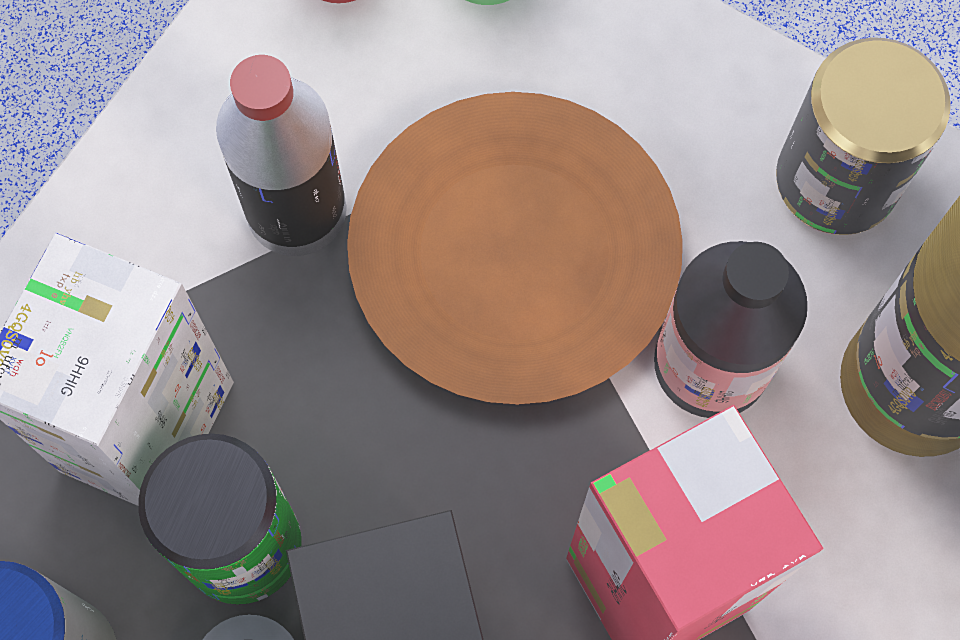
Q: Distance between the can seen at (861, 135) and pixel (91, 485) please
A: Roughly 460 millimeters in a straight line.
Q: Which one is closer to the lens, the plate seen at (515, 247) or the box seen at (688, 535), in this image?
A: Pretty sure it's the box.
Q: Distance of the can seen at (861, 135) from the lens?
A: Its depth is about 808 millimeters.
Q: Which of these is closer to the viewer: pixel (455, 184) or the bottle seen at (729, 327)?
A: The bottle seen at (729, 327) is in front.
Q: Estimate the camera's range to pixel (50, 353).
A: Pixel (50, 353) sits about 710 millimeters away.
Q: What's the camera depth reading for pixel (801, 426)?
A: Close to 871 millimeters.
